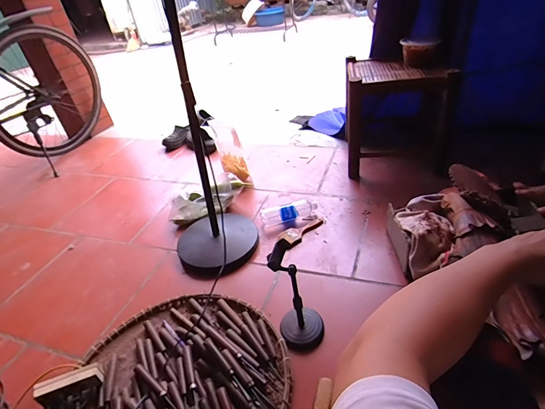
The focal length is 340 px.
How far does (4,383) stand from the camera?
2.803 feet

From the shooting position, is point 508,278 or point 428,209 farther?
point 428,209

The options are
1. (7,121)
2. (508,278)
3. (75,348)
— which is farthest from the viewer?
(7,121)

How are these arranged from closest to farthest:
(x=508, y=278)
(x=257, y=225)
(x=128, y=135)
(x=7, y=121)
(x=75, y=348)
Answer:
(x=508, y=278)
(x=75, y=348)
(x=257, y=225)
(x=7, y=121)
(x=128, y=135)

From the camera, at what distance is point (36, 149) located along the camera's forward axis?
5.927ft

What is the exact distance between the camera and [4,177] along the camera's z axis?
1.816 m

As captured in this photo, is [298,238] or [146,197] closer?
[298,238]

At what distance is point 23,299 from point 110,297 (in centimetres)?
29.8

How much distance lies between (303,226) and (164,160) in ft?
3.115

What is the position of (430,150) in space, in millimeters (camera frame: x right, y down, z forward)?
(635, -215, 1318)

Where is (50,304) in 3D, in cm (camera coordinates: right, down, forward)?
(-68.2, 30.8, 106.5)

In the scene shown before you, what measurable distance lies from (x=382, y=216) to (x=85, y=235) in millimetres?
1123

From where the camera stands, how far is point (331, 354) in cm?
80.7

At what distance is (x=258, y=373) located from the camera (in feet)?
2.515

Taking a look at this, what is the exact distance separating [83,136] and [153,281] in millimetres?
1429

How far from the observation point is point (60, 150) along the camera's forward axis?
1.973 meters

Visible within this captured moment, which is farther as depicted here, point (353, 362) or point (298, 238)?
point (298, 238)

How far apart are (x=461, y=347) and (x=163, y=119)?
7.238ft

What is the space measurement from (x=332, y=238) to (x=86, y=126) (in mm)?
1754

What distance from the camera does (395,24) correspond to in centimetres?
140.5

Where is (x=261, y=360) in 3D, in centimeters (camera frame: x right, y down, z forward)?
(-2.3, 36.6, 78.9)

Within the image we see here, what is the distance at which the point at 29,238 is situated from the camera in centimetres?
136.8

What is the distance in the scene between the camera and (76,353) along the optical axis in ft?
2.960
